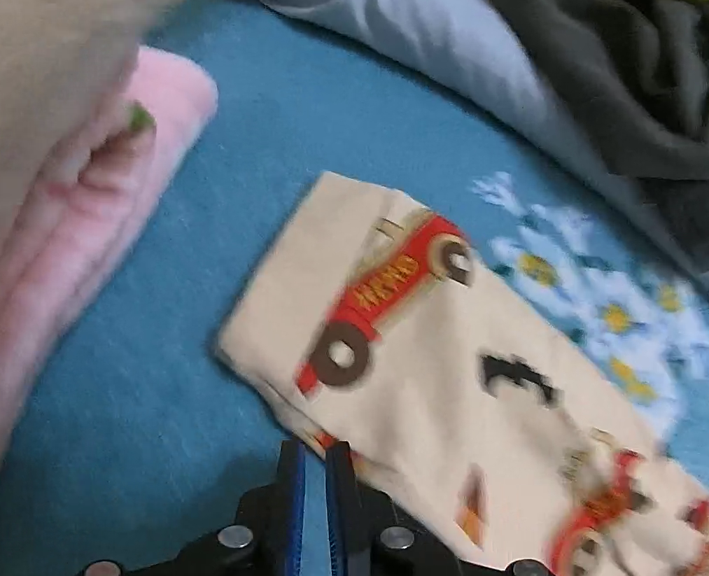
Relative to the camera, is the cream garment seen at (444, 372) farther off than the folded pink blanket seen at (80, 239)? yes
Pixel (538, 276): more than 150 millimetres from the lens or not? yes
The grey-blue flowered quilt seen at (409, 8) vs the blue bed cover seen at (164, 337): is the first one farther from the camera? yes
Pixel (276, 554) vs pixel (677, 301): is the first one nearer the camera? yes
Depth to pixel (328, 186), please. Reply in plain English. I'd say 184 millimetres.
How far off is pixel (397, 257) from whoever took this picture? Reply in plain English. That's 170 millimetres.
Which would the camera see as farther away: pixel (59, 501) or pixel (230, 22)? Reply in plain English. Pixel (230, 22) is farther.
